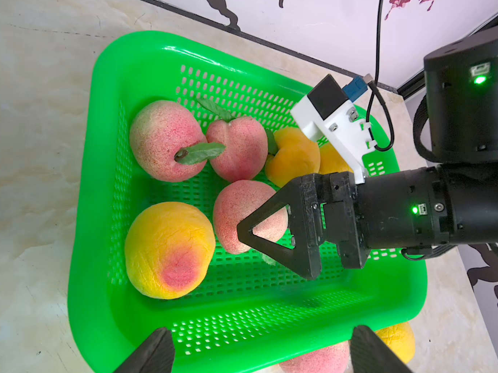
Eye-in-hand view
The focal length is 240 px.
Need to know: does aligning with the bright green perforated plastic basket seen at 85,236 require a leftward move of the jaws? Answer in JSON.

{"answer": true}

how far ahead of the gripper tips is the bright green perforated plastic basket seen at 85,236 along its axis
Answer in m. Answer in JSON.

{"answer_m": 0.058}

